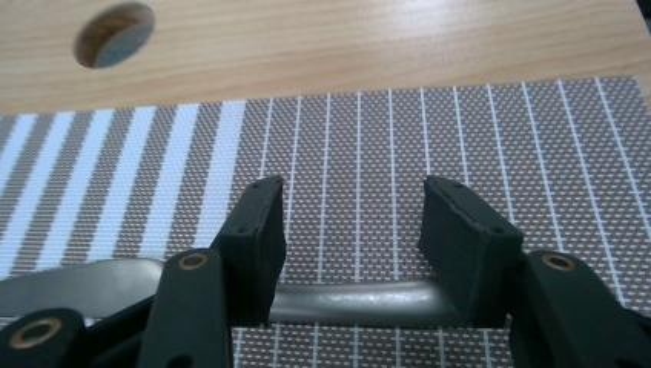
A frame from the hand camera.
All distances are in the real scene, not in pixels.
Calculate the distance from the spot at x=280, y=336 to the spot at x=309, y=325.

10 millimeters

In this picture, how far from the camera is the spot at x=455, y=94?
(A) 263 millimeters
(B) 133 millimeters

B

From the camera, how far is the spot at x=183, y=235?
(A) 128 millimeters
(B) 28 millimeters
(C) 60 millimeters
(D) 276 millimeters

A

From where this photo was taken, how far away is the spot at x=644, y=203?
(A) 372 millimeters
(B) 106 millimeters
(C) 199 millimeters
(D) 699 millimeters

B

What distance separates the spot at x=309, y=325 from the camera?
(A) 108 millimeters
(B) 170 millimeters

A

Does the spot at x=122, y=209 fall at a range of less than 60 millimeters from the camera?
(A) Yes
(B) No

B

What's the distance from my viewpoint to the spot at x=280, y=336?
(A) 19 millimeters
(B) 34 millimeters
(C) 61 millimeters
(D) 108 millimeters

D

